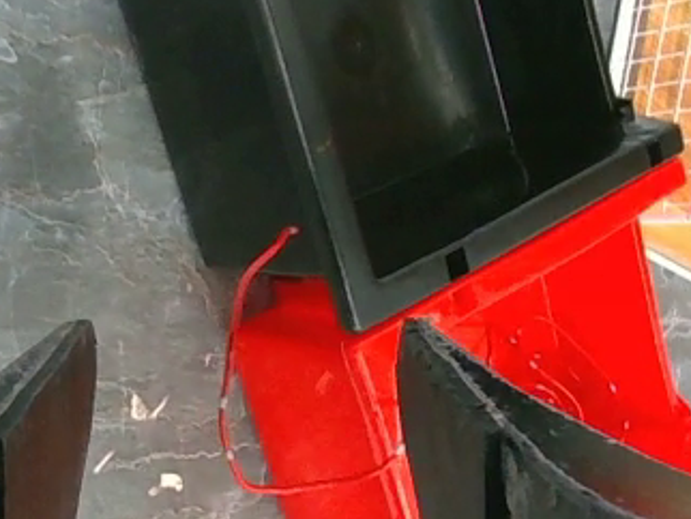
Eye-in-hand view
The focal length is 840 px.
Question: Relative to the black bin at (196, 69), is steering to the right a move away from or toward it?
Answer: away from

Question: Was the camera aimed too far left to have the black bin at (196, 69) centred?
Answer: no

